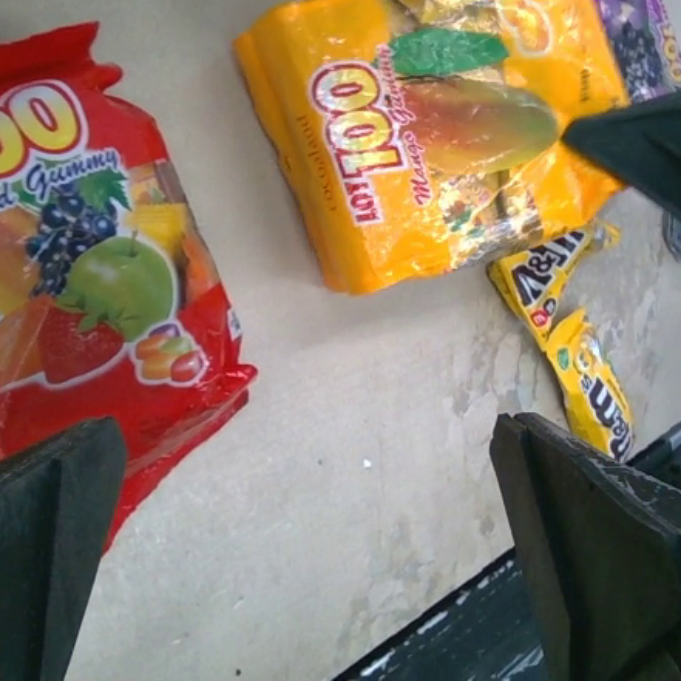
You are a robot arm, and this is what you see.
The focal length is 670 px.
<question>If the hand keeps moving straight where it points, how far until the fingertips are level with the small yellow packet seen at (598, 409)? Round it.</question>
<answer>18 cm from the fingertips.</answer>
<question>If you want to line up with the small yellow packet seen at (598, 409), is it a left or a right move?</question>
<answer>The small yellow packet seen at (598, 409)? right.</answer>
